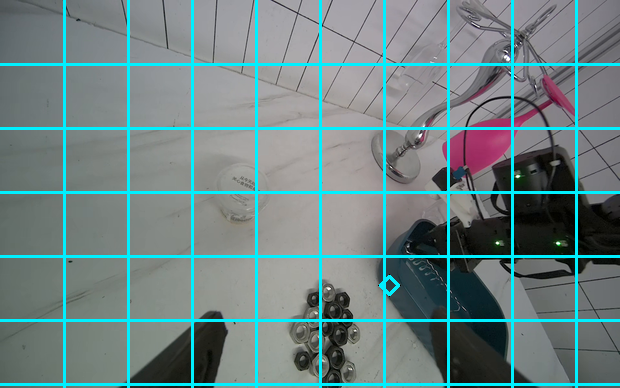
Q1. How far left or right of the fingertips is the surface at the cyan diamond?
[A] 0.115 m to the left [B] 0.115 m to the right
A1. [B] 0.115 m to the right

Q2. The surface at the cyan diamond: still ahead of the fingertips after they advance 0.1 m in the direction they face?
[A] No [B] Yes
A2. [B] Yes

